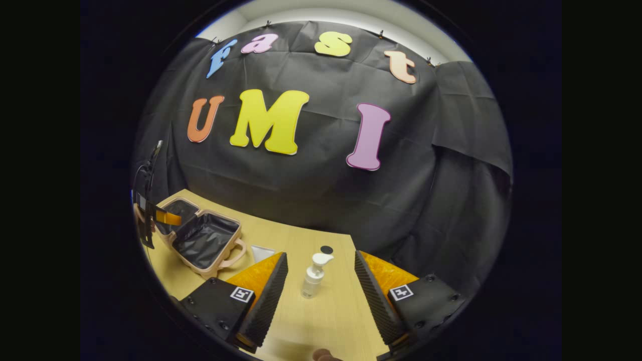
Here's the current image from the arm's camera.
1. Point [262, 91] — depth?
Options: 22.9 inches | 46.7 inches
22.9 inches
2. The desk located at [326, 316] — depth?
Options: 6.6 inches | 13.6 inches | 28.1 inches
13.6 inches
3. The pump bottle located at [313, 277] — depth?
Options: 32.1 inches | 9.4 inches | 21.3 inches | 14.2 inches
14.2 inches
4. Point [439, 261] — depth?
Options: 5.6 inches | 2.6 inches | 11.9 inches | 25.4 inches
25.4 inches
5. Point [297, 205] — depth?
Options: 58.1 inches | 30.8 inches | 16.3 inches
30.8 inches
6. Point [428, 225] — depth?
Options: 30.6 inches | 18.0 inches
30.6 inches
